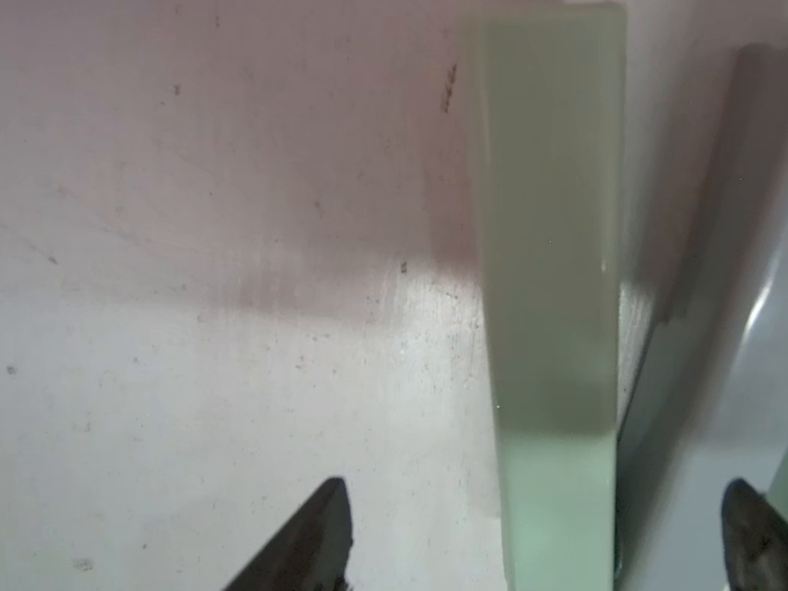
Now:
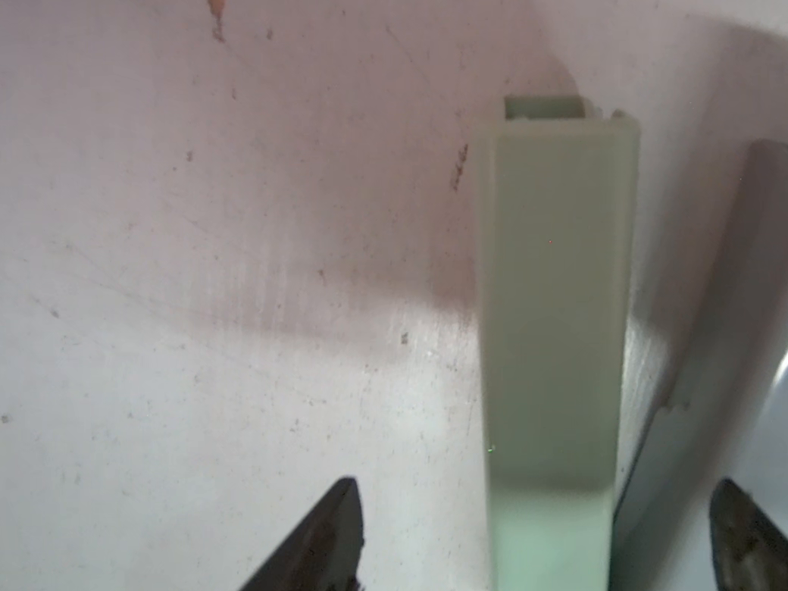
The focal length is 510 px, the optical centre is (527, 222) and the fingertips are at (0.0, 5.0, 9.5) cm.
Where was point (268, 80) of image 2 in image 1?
[251, 6]
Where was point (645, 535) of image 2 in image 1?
[646, 456]
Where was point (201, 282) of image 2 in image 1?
[198, 220]
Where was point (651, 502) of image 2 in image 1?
[654, 419]
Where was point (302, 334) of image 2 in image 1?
[302, 268]
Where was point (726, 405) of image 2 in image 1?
[717, 318]
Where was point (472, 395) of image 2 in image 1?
[474, 322]
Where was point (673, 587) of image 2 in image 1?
[672, 505]
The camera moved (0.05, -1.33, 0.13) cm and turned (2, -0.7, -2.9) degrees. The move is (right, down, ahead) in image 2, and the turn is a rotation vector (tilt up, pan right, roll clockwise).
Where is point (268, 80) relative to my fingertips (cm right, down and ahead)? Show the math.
In image 1: (251, 6)
Lens distortion: small
Without the rotation = (251, 6) rotated by (-2, 0.7, 2.9) degrees = (273, 15)
Shift in y = 15 − 80 = -65 px
Pixels from centre = 15 − 222 = -207 px
Depth = (focal length × move down − pixels from centre × move ahead) / shift = (510 × (-1.33) − (-207) × 0.13) / (-65) = (-678.3 − (-26.91)) / (-65) = -651.39 / (-65) = 10.0 cm
Right of the camera ≈ -5.1 cm
Down from the camera ≈ -2.6 cm
From the fingertips = (right, down, depth) − fingertips = (-5.1, -2.6, 10.0) − (0.0, 5.0, 9.5) = (-5.1, -7.6, 0.5) cm
Between the fingers? no
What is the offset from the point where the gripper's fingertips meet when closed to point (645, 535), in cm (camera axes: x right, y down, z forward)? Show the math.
In image 1: (646, 456)
Lens distortion: small, but non-square pixels can throw off triangulation
Depth ≈ 12.7 cm
Right of the camera ≈ 2.9 cm
Down from the camera ≈ 7.3 cm
From the fingertips = (right, down, depth) − fingertips = (2.9, 7.3, 12.7) − (0.0, 5.0, 9.5) = (2.9, 2.3, 3.2) cm
Between the fingers? no
